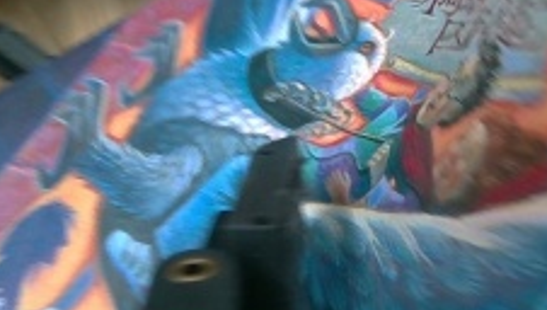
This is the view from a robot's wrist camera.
What is the distance between the camera and the cover located at x=330, y=107 (cm)? Leave out the unit.
13.3
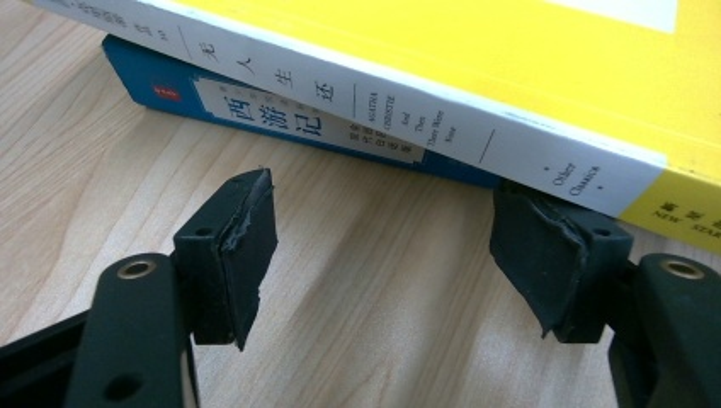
What is the distance between the camera and the blue book located at x=281, y=116 (cm)? Leave out the unit.
13.3
